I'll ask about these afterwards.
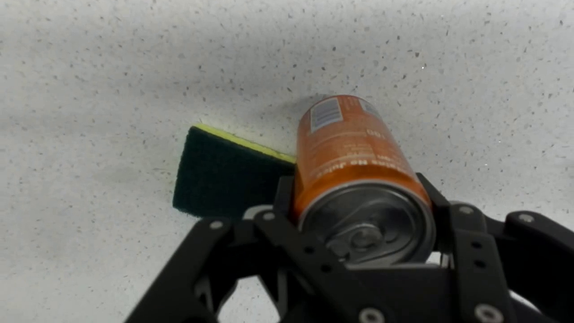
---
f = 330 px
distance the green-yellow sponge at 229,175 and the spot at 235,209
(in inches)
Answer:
around 1.0 inches
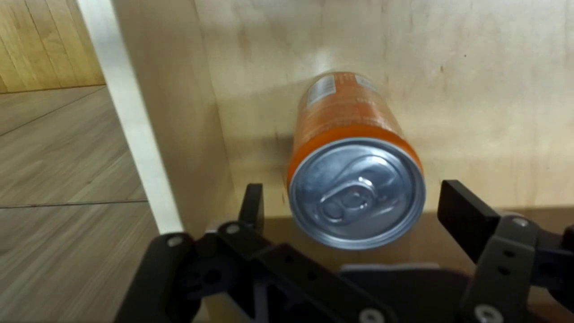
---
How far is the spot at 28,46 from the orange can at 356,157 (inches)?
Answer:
around 46.6 inches
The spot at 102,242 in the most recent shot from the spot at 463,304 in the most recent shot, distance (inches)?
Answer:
around 11.0 inches
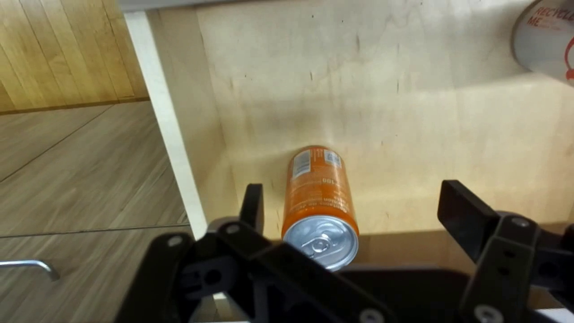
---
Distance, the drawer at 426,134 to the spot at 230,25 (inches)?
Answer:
around 7.6 inches
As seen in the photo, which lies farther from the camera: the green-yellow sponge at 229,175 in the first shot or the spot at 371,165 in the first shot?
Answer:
the green-yellow sponge at 229,175 in the first shot
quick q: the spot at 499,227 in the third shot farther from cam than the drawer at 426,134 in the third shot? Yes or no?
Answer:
no
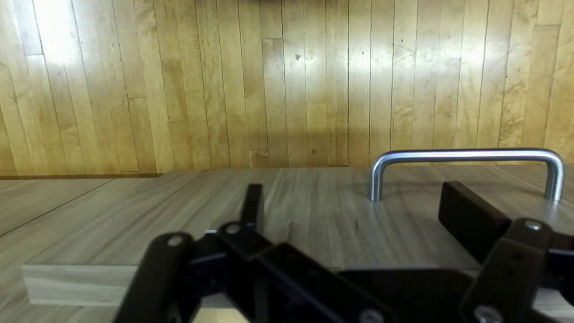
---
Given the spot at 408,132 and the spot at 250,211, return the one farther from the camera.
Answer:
the spot at 408,132
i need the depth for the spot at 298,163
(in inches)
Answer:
around 36.9 inches
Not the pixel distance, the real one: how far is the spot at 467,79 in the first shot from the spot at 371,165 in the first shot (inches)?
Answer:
around 5.0 inches
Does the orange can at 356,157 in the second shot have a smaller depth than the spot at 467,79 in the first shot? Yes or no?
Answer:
yes
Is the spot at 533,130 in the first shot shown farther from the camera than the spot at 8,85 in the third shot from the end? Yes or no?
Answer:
no
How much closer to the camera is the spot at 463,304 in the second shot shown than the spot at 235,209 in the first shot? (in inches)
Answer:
6.4 inches
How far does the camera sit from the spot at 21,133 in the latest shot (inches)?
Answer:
around 39.1 inches
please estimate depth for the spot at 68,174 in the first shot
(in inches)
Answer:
around 9.9 inches
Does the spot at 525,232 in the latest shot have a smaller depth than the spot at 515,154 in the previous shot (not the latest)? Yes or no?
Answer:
yes
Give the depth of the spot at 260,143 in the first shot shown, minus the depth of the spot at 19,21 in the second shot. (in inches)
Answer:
-27.2 inches
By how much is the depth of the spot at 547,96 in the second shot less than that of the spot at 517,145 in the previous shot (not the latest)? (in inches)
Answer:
3.6 inches
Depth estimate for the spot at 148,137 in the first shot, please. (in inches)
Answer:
around 9.3 inches
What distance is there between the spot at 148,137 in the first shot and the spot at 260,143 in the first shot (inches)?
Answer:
around 3.2 inches
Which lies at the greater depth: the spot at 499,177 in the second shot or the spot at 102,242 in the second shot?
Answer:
the spot at 102,242 in the second shot
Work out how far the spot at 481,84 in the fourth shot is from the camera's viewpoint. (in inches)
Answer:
around 33.1 inches
